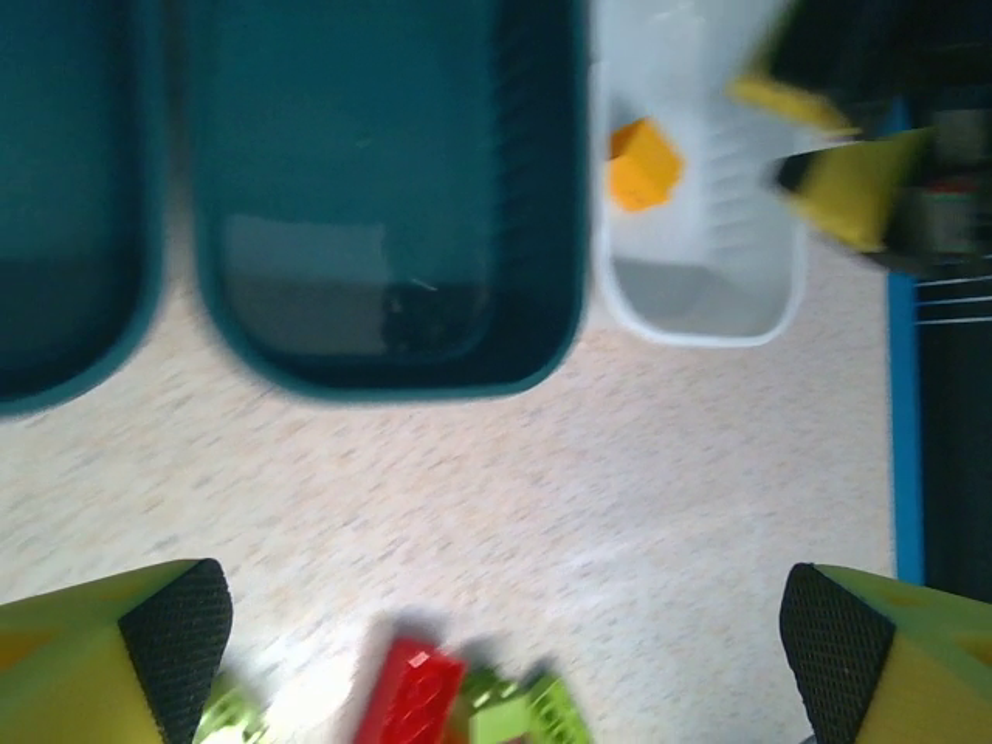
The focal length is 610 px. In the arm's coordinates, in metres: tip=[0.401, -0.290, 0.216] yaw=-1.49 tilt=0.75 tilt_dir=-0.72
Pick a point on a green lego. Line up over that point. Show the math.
Green lego: pixel (490, 709)
Spot straight below the gripper: (248, 459)
Error right in the image ≈ 0.105 m
Error up in the image ≈ -0.124 m
Image right, in the arm's axes = (cos(yaw), sin(yaw)) = (cos(-1.49), sin(-1.49)) = (0.081, -0.997)
Image up, in the arm's axes = (-sin(yaw), cos(yaw)) = (0.997, 0.081)
Move = error right × image right + error up × image up = 0.105 × (0.081, -0.997) + (-0.124) × (0.997, 0.081) = (-0.115, -0.115) m
New position = tip + move = (0.401, -0.290) + (-0.115, -0.115) = (0.286, -0.405) m
Distance to move = √((-0.115)² + (-0.115)²) = 0.163 m
Lined up to begin with (within 0.02 m)? 0.163 ≥ 0.02, so no
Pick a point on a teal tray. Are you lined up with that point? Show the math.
Teal tray: pixel (81, 70)
Spot straight below the gripper: (248, 459)
Error right in the image ≈ -0.064 m
Error up in the image ≈ 0.151 m
Image right, in the arm's axes = (cos(yaw), sin(yaw)) = (cos(-1.49), sin(-1.49)) = (0.081, -0.997)
Image up, in the arm's axes = (-sin(yaw), cos(yaw)) = (0.997, 0.081)
Move = error right × image right + error up × image up = -0.064 × (0.081, -0.997) + 0.151 × (0.997, 0.081) = (0.145, 0.076) m
New position = tip + move = (0.401, -0.290) + (0.145, 0.076) = (0.546, -0.214) m
Distance to move = √(0.145² + 0.076²) = 0.164 m
Lined up (within 0.02 m)? 0.164 ≥ 0.02, so no
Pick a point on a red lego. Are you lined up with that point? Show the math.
Red lego: pixel (414, 693)
Spot straight below the gripper: (248, 459)
Error right in the image ≈ 0.070 m
Error up in the image ≈ -0.111 m
Image right, in the arm's axes = (cos(yaw), sin(yaw)) = (cos(-1.49), sin(-1.49)) = (0.081, -0.997)
Image up, in the arm's axes = (-sin(yaw), cos(yaw)) = (0.997, 0.081)
Move = error right × image right + error up × image up = 0.070 × (0.081, -0.997) + (-0.111) × (0.997, 0.081) = (-0.105, -0.079) m
New position = tip + move = (0.401, -0.290) + (-0.105, -0.079) = (0.296, -0.369) m
Distance to move = √((-0.105)² + (-0.079)²) = 0.131 m
Lined up (within 0.02 m)? 0.131 ≥ 0.02, so no
